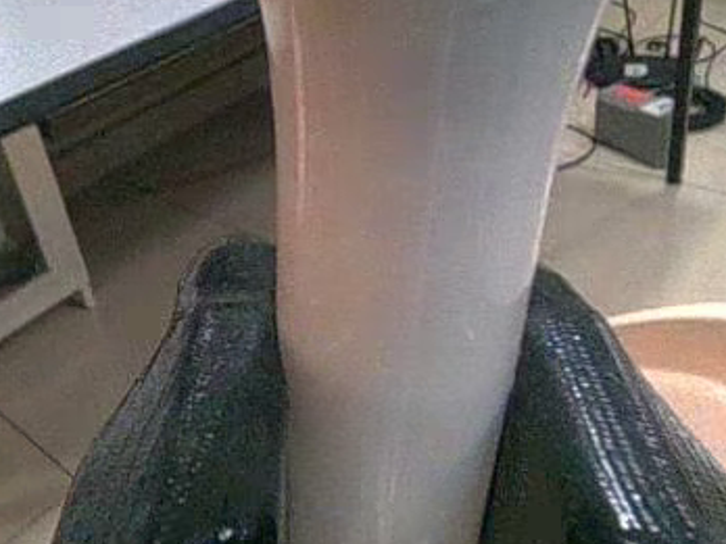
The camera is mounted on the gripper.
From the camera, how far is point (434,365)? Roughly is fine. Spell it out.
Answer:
three inches
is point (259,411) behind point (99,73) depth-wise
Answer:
no
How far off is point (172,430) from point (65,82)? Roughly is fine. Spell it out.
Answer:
seventeen inches
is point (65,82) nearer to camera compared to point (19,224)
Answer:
yes
